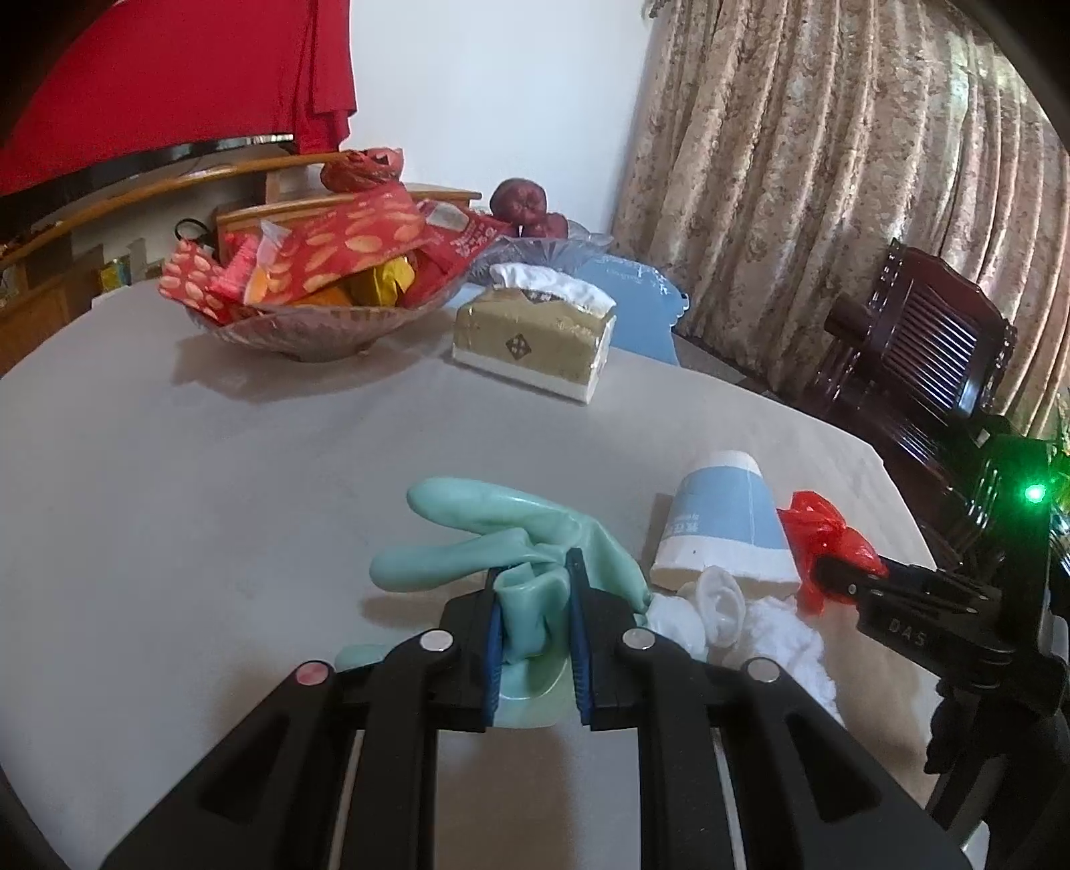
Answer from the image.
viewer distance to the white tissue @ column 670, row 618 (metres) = 0.120
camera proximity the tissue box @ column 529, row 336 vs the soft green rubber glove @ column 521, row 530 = soft green rubber glove
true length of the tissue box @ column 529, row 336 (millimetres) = 121
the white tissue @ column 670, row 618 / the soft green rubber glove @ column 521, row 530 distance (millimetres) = 56
